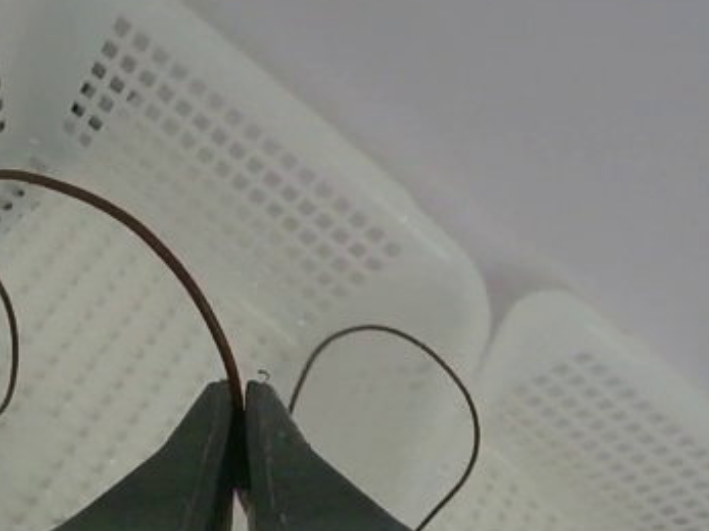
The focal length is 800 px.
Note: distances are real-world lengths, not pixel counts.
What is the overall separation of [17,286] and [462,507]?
0.895ft

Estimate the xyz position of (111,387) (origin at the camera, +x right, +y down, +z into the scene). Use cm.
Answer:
(-12.1, 6.0, 37.4)

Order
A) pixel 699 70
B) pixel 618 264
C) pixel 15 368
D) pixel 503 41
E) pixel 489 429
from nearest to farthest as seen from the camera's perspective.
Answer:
pixel 699 70
pixel 503 41
pixel 15 368
pixel 618 264
pixel 489 429

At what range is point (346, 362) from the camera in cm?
39.5

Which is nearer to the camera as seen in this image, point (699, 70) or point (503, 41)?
point (699, 70)

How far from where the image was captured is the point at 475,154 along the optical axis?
371 mm

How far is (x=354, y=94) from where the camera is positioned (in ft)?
1.233

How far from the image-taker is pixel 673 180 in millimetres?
336

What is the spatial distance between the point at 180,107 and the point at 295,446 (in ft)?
0.942

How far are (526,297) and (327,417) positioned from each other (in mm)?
110

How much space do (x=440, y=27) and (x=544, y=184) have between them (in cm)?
8.6

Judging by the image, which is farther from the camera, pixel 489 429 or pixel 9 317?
pixel 489 429

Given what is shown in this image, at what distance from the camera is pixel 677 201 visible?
34.2 cm

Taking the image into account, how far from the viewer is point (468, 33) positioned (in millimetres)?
324

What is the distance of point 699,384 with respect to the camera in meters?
0.419

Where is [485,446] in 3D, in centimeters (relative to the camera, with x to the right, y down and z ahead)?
(7.3, 10.7, 47.8)

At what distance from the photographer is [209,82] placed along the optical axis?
352 millimetres

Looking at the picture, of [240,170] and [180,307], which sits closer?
[240,170]

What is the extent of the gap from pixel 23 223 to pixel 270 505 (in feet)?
1.109

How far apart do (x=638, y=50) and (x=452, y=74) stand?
73 mm

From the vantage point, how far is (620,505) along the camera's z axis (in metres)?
0.486

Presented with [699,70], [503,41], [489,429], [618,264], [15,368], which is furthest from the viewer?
[489,429]

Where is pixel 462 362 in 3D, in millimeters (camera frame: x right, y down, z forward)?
(45, 43, 361)
